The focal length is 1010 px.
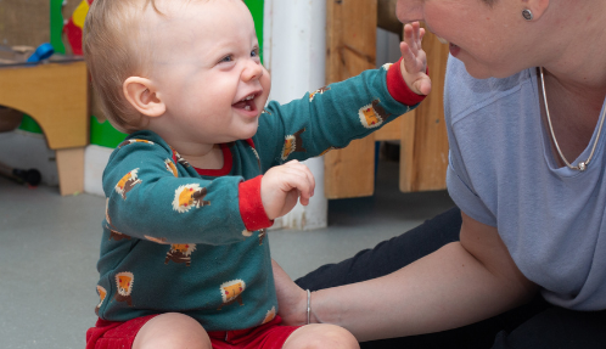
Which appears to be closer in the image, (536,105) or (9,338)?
(536,105)

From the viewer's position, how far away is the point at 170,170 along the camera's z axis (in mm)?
1059

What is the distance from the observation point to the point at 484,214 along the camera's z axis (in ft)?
4.23

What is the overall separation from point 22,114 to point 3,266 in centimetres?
104

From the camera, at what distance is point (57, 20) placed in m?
3.19

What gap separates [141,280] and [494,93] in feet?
1.52

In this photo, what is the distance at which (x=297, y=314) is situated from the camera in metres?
1.32

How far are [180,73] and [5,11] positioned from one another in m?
2.51

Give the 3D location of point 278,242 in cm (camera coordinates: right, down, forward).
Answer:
(-6, 17, 249)

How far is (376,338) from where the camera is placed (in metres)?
1.40

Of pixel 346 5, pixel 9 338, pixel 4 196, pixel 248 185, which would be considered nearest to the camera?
pixel 248 185

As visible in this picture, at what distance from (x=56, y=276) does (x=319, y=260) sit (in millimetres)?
590

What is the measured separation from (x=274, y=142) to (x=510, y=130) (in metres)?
0.28

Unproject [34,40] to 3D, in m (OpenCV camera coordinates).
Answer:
(-0.89, -0.44, 3.29)

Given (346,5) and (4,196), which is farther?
(4,196)

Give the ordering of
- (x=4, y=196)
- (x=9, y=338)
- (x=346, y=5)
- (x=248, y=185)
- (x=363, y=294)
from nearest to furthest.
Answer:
(x=248, y=185) → (x=363, y=294) → (x=9, y=338) → (x=346, y=5) → (x=4, y=196)

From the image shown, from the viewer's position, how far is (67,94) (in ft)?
9.80

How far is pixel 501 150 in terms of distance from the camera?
120cm

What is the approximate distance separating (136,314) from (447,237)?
0.55 metres

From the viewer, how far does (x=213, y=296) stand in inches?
44.3

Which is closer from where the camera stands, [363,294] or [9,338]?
[363,294]

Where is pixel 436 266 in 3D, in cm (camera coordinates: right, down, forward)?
(18, 12, 137)

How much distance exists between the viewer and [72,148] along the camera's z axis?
304 centimetres
